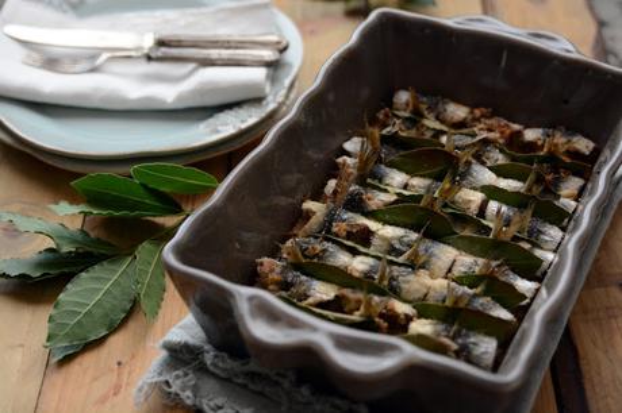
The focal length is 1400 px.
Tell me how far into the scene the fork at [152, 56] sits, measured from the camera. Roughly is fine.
1098 mm
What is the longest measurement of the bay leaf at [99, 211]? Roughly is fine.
83 mm
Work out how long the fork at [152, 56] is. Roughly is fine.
201 mm
